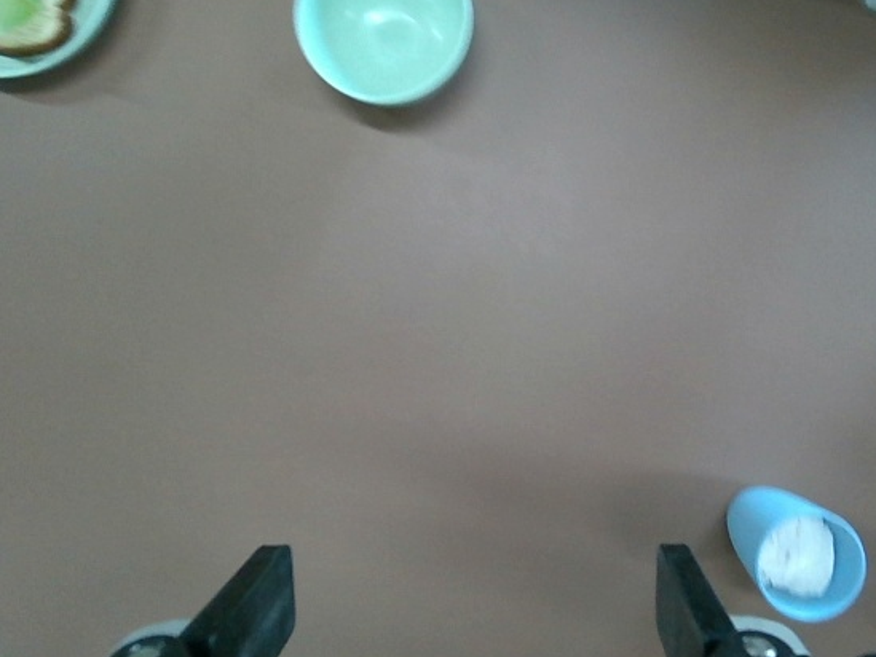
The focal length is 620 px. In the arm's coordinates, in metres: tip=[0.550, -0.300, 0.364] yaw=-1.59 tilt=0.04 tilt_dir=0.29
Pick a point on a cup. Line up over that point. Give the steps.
Cup: pixel (760, 507)
Where the gripper would land: (509, 373)
Gap right in the picture ≈ 0.200 m
Gap up in the picture ≈ -0.107 m
Picture right, in the arm's axes = (cos(yaw), sin(yaw)) = (cos(-1.59), sin(-1.59)) = (-0.019, -1.000)
Picture up, in the arm's axes = (-sin(yaw), cos(yaw)) = (1.000, -0.019)
Move = gap right × picture right + gap up × picture up = 0.200 × (-0.019, -1.000) + (-0.107) × (1.000, -0.019) = (-0.111, -0.198) m
Target = tip + move = (0.550, -0.300) + (-0.111, -0.198) = (0.439, -0.498) m
Distance to move = √((-0.111)² + (-0.198)²) = 0.227 m
Lined up before moving (within 0.02 m)? 0.227 ≥ 0.02, so no
